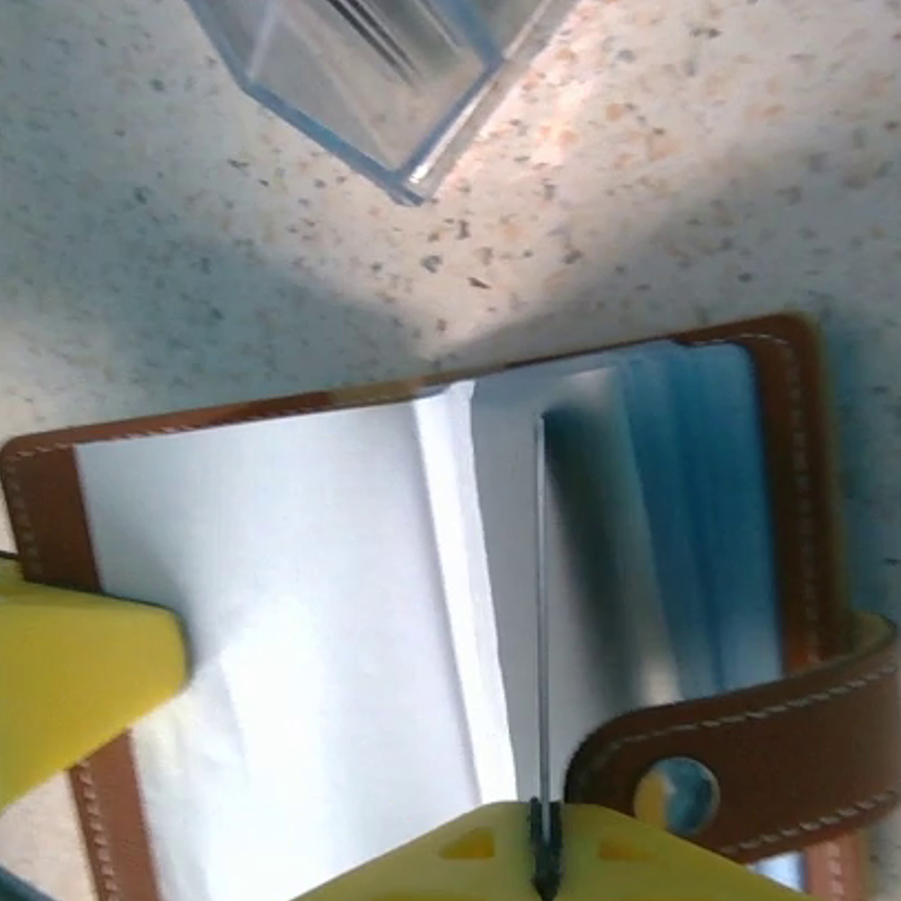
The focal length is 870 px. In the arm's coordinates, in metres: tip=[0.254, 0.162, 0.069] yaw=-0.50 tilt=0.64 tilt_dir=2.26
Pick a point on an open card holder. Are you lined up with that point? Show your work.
Open card holder: pixel (791, 523)
Going straight down, the gripper lands at: (763, 664)
Error right in the image: about 0.010 m
Error up in the image: about 0.029 m
Image right, in the arm's axes = (cos(yaw), sin(yaw)) = (cos(-0.50), sin(-0.50)) = (0.878, -0.479)
Image up, in the arm's axes = (-sin(yaw), cos(yaw)) = (0.479, 0.878)
Move = error right * image right + error up * image up = 0.010 * (0.878, -0.479) + 0.029 * (0.479, 0.878) = (0.023, 0.021) m
New position = tip + move = (0.254, 0.162) + (0.023, 0.021) = (0.277, 0.183) m
Distance to move = sqrt(0.023^2 + 0.021^2) = 0.031 m
Lined up (within 0.02 m)? 0.031 >= 0.02, so no
